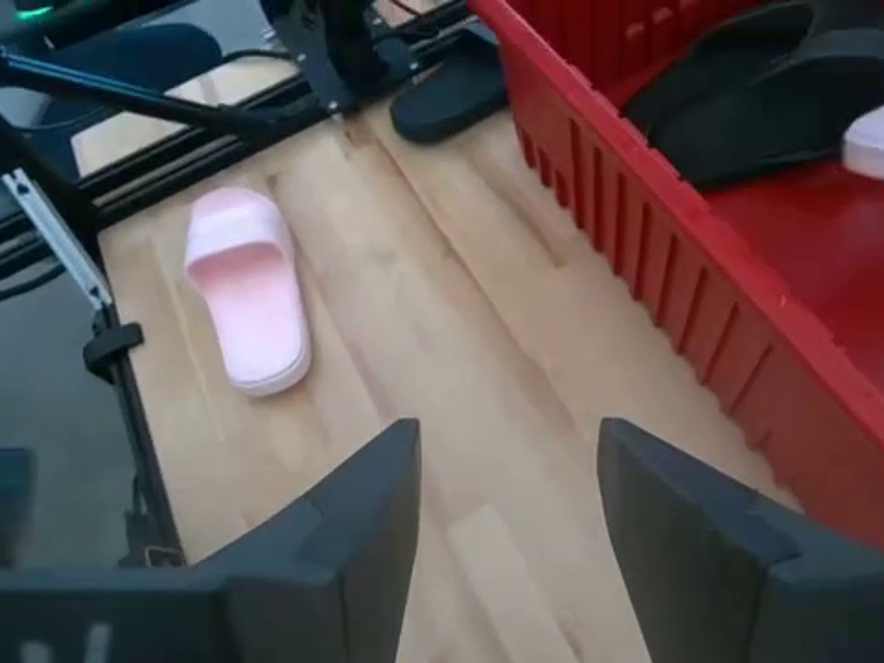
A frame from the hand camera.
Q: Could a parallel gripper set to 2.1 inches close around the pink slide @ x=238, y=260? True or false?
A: False.
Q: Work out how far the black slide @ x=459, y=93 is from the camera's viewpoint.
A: 26.5 inches.
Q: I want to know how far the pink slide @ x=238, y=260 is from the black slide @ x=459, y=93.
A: 12.1 inches.
